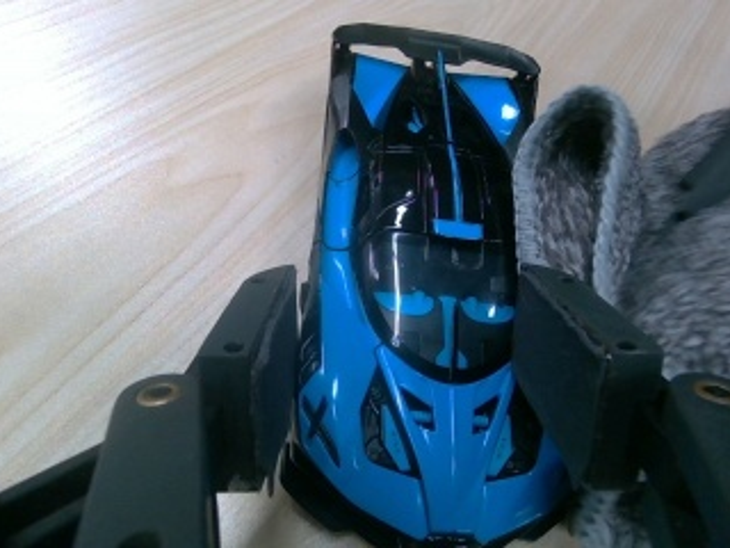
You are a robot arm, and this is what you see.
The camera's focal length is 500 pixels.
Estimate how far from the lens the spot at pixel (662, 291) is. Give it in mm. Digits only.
103
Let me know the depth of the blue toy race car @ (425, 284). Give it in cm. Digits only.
10.2
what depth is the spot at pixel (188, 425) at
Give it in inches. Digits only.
2.4
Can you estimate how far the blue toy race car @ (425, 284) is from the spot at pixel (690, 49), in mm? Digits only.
251
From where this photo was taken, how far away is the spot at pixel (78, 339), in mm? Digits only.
122
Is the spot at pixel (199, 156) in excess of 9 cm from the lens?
Yes.
